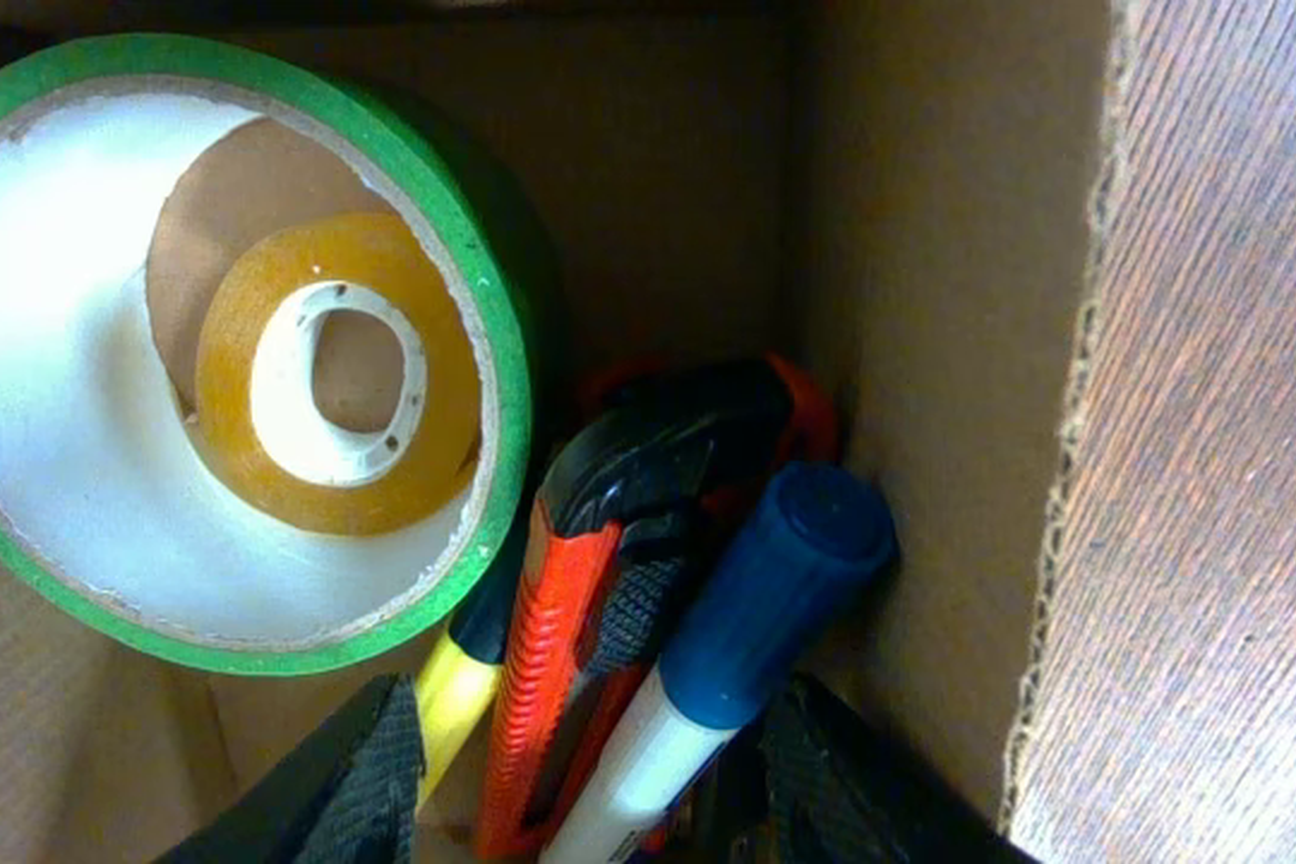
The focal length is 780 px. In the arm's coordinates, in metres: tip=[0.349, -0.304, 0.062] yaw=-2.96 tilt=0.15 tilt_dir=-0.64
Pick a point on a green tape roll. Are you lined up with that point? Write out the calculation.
Green tape roll: at (44, 166)
Where the gripper would land: (608, 641)
Error right in the image ≈ -0.085 m
Error up in the image ≈ 0.062 m
Image right, in the arm's axes = (cos(yaw), sin(yaw)) = (cos(-2.96), sin(-2.96)) = (-0.984, -0.181)
Image up, in the arm's axes = (-sin(yaw), cos(yaw)) = (0.181, -0.984)
Move = error right × image right + error up × image up = -0.085 × (-0.984, -0.181) + 0.062 × (0.181, -0.984) = (0.095, -0.046) m
Target = tip + move = (0.349, -0.304) + (0.095, -0.046) = (0.444, -0.350) m
Distance to move = √(0.095² + (-0.046)²) = 0.106 m
Lined up (within 0.02 m)? 0.106 ≥ 0.02, so no
